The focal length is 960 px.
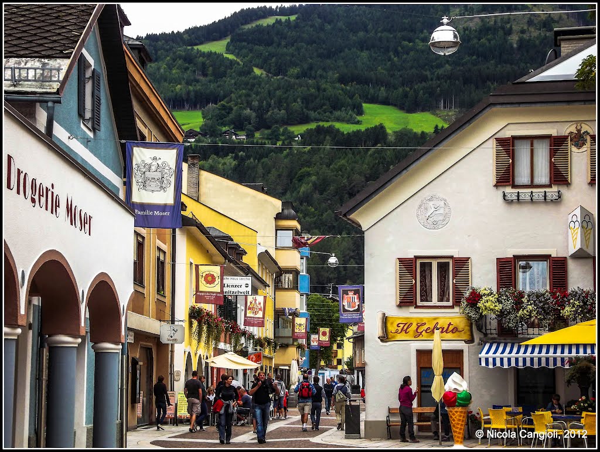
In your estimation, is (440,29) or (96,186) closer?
(96,186)

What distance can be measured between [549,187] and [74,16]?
1483 centimetres

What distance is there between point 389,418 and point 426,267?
4.36 metres

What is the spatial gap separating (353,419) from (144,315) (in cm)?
805

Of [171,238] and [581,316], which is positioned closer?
[581,316]

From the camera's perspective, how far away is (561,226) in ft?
87.4

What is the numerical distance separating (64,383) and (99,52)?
8394 mm

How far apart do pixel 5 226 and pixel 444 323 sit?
17855mm

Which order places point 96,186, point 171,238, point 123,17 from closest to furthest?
1. point 96,186
2. point 123,17
3. point 171,238

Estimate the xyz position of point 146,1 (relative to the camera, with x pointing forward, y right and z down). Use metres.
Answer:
(11.97, -1.92, -2.80)

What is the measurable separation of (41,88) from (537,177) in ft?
52.0

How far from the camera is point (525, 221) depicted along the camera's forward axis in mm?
26750

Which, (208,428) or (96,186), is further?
(208,428)

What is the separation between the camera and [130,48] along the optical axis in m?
29.2

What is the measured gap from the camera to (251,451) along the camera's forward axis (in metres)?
17.5

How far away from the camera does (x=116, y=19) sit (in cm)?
1955

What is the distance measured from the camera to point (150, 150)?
1948 centimetres

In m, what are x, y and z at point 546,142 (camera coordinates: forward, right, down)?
(26.67, 6.86, -2.33)

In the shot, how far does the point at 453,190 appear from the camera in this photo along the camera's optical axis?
27.1 metres

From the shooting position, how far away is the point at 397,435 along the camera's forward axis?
26.2 meters

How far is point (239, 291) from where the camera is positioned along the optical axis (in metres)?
39.2

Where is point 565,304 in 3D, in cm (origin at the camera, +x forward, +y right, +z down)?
(2541, 703, 208)

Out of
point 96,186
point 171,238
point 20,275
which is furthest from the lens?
point 171,238
